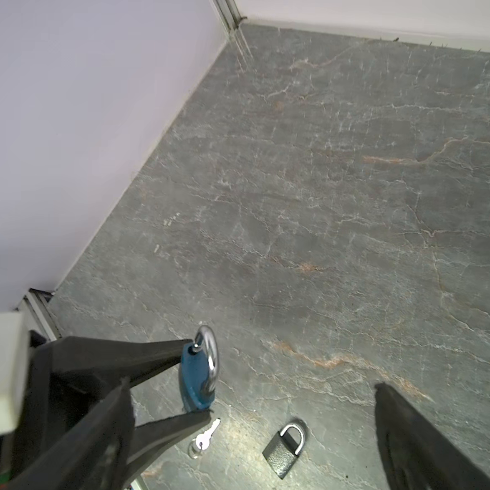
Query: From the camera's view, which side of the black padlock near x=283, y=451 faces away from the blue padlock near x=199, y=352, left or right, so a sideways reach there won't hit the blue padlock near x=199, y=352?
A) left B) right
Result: B
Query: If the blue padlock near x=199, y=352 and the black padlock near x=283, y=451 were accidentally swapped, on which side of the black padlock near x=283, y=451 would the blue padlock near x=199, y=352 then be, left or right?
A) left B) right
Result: B
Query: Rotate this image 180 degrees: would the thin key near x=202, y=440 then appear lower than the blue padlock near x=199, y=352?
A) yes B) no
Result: B
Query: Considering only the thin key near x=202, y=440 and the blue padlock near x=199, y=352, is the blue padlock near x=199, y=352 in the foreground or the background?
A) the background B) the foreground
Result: B
